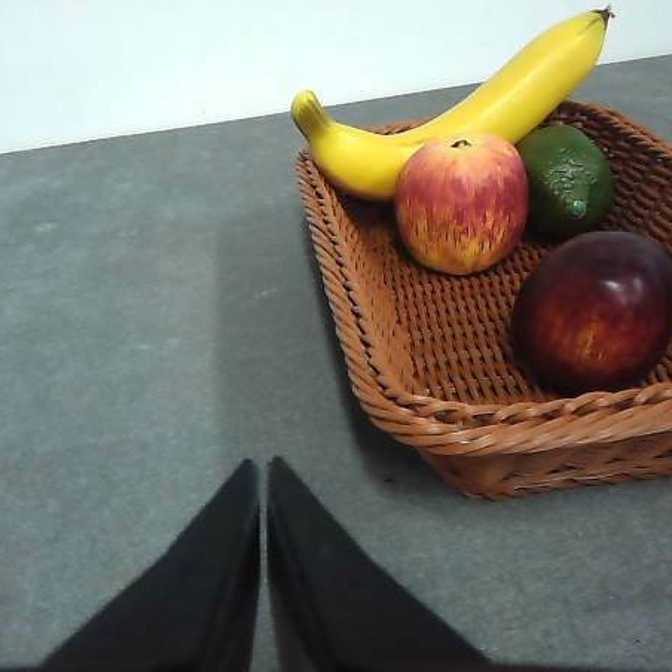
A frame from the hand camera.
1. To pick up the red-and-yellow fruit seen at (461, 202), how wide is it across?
approximately 6.7 centimeters
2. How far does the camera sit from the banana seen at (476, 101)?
approximately 40.9 centimeters
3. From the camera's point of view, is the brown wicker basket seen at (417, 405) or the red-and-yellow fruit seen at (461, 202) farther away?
the red-and-yellow fruit
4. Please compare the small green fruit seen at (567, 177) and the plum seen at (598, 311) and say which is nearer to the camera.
the plum
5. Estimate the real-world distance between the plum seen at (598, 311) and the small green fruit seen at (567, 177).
approximately 13.3 centimeters
